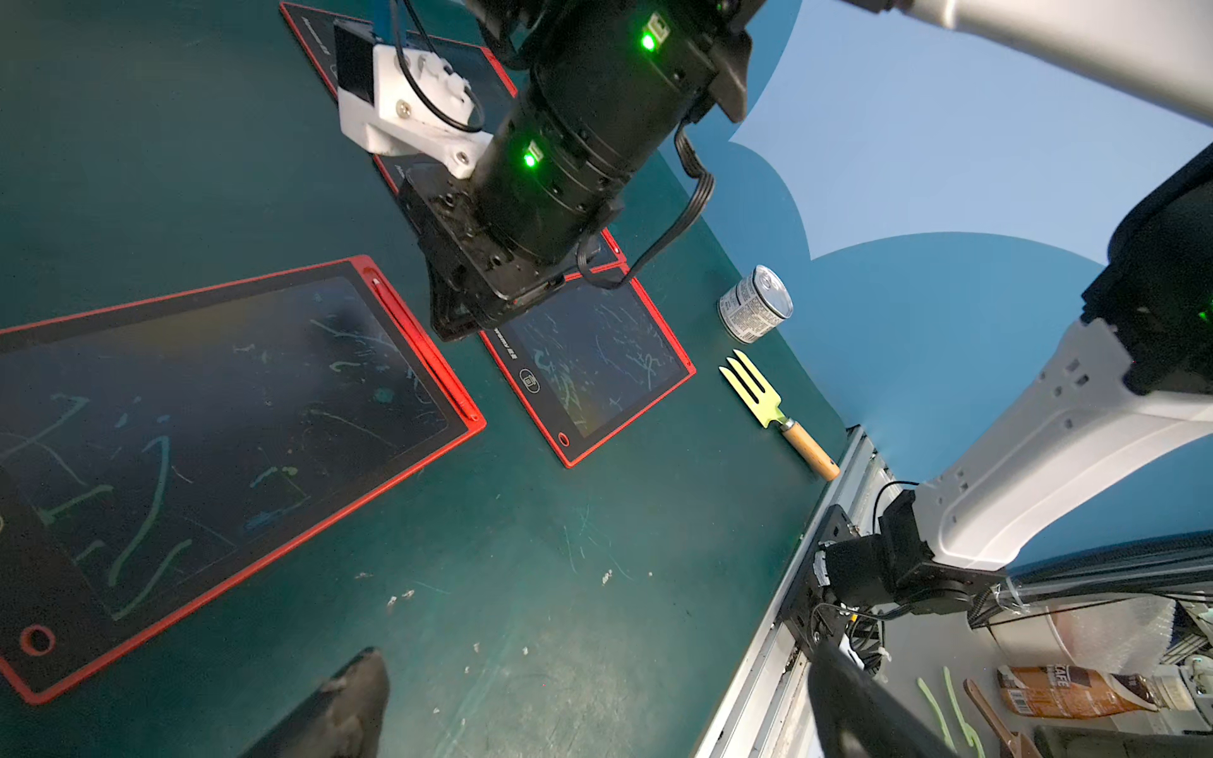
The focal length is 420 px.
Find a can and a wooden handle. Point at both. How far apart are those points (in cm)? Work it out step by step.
Can: at (755, 306), depth ≈ 51.2 cm
Wooden handle: at (806, 446), depth ≈ 50.9 cm
Gap in the image plane ≈ 16.8 cm
Depth gap = 51.2 − 50.9 = 0.3 cm
Distance = √(gap in the image plane² + depth gap²) = √(16.8² + 0.3²) = 16.8 cm
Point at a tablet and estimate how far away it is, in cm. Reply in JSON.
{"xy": [208, 419], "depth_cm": 21.4}
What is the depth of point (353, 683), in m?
0.079
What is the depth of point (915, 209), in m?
0.529
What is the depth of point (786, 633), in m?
0.389
